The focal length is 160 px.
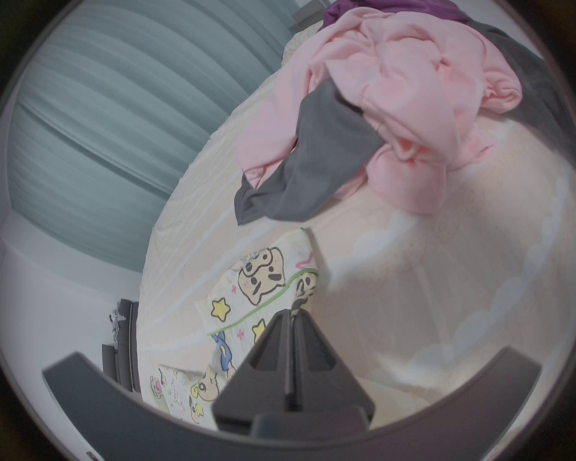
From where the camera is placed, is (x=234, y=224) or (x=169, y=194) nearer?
(x=234, y=224)

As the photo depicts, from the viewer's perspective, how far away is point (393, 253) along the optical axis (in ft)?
0.275

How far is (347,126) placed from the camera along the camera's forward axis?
0.251 ft

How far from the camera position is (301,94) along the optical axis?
0.330ft

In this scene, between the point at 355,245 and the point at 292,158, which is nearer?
the point at 355,245

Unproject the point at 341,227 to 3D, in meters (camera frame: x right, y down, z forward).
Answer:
(0.040, -0.002, 0.112)

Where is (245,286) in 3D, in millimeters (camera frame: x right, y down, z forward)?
(-34, 46, 121)

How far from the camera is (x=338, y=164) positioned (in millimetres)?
90

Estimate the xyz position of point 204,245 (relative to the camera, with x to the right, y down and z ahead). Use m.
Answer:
(-0.139, 0.026, 0.243)

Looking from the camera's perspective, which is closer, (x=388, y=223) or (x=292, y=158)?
(x=388, y=223)

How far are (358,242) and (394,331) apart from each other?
0.060m

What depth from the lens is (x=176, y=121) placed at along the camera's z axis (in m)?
0.801

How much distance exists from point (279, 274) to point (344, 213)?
66 mm

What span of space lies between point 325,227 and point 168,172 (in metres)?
1.434

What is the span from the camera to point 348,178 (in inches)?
3.69

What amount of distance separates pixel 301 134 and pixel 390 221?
8.1cm

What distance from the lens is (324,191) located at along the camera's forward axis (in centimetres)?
10.7

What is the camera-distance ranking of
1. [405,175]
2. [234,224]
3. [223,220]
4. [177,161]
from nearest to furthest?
[405,175]
[234,224]
[223,220]
[177,161]

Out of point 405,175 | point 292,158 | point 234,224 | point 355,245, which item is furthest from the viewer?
point 234,224

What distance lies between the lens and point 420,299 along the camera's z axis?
65 mm

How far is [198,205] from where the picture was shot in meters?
0.351

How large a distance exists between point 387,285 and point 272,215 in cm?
11.0

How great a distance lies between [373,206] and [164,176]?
4.908 feet
